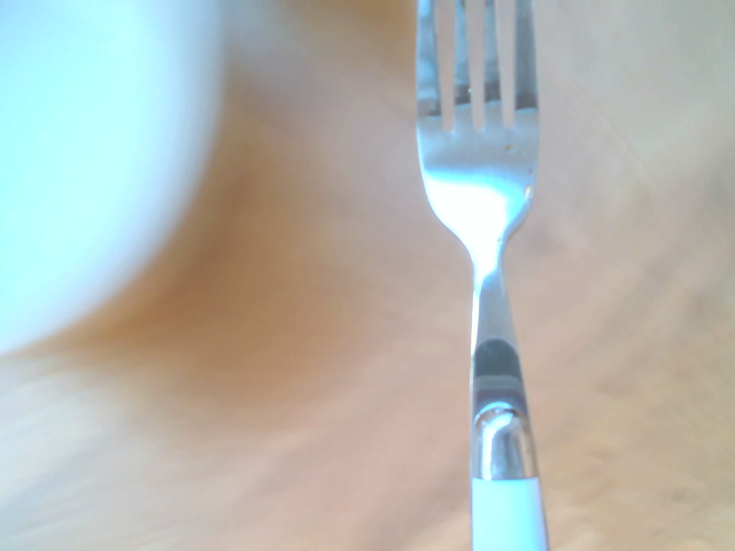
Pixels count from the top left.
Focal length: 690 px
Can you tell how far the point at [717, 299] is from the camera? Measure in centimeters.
27 cm

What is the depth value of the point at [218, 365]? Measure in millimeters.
280 mm

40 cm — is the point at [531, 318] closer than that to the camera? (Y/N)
Y

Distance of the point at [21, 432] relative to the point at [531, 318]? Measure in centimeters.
21 cm

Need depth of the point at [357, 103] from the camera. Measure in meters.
0.29 m

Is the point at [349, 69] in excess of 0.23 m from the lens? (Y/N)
Y

